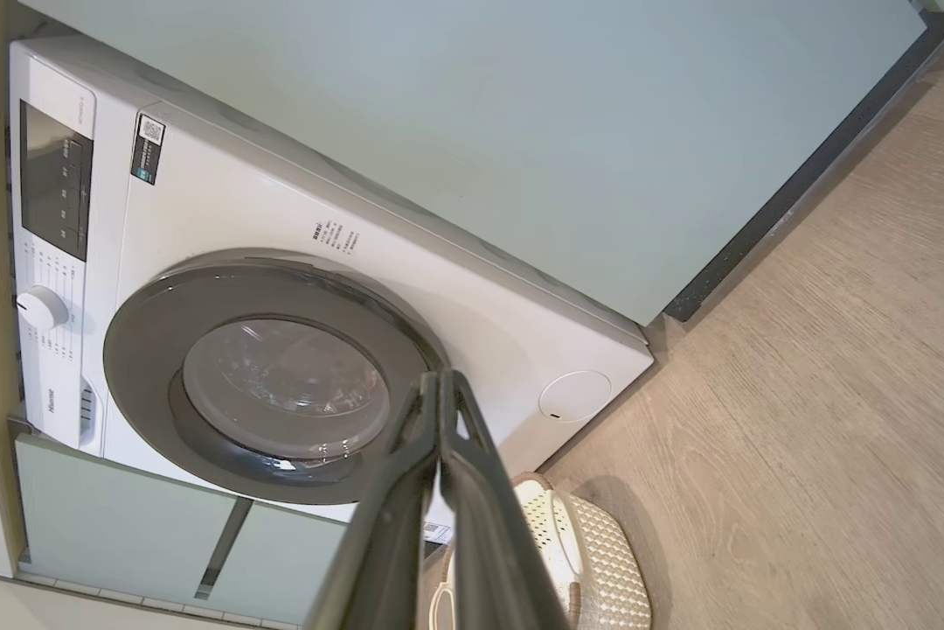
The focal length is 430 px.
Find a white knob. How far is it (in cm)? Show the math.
Pixel: (40, 308)
Endpoints: (31, 286), (52, 328)
Size in pixels = √((52 - 31)² + (328 - 286)²) = 47 px
True size ≈ 5.9 cm
Depth = focal length × true size / size in pixels = 430 × 5.9 / 47 = 54.0 cm
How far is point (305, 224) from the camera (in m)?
0.479
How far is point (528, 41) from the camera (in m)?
0.397
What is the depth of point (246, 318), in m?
0.529
